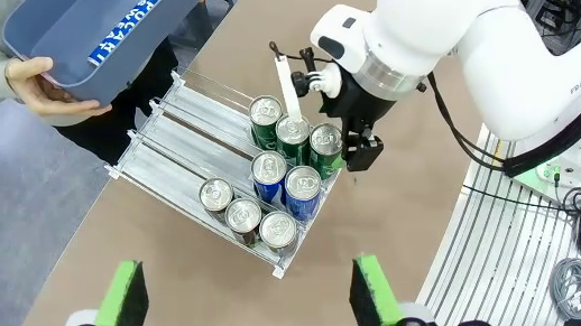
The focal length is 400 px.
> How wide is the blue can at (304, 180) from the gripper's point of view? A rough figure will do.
5 cm
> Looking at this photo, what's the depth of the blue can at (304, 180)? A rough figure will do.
56 cm
